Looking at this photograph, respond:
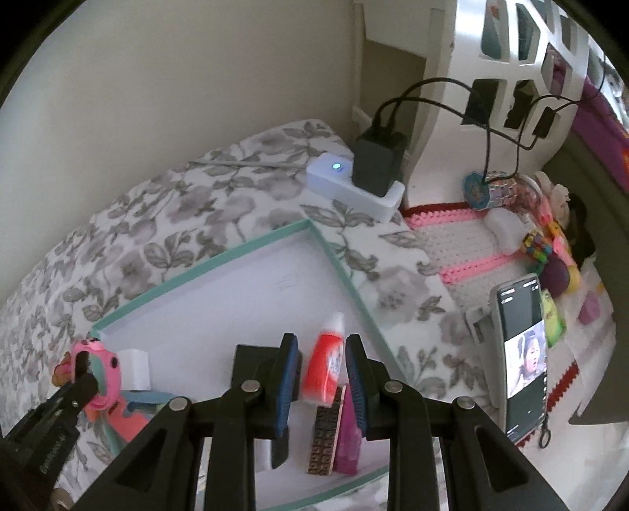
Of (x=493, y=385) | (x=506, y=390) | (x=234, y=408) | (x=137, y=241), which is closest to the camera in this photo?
(x=234, y=408)

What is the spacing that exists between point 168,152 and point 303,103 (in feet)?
0.905

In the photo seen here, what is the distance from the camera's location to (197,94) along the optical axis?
287 millimetres

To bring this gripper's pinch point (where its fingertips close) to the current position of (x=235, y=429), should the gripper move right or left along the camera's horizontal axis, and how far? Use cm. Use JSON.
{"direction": "left", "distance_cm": 2.5}

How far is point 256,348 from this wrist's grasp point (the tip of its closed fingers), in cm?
7.5

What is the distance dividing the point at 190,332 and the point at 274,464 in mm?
147

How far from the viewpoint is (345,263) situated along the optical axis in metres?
0.245

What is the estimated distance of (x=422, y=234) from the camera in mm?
271

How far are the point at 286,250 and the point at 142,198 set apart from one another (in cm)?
29.5

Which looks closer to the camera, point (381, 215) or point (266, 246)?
point (266, 246)

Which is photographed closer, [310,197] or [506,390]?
[506,390]

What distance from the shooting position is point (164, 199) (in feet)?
1.001

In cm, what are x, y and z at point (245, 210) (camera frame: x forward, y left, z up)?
(28.1, 9.1, 8.3)

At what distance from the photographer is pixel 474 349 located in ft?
0.651

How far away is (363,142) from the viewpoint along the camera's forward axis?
0.648 feet

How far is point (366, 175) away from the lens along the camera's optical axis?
9.06 inches

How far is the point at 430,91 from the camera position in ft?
0.532

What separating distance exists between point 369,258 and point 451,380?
5.81 inches

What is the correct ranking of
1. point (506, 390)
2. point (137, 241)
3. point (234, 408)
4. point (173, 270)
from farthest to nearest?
point (137, 241) > point (173, 270) > point (506, 390) > point (234, 408)

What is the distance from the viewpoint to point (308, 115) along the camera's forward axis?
40.6 centimetres

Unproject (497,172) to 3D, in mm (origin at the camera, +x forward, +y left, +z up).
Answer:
(253, -256, 150)

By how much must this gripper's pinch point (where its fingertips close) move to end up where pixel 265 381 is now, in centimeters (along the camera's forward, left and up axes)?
(-4.7, 2.1, -0.2)

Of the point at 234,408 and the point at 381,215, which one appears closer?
the point at 234,408

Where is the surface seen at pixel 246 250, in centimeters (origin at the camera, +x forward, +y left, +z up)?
(23.0, 7.1, 2.6)

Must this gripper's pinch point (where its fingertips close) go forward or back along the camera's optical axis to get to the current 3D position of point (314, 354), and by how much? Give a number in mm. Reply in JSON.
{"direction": "forward", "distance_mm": 41}

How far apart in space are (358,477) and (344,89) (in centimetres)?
58.7

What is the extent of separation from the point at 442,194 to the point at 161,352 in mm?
386
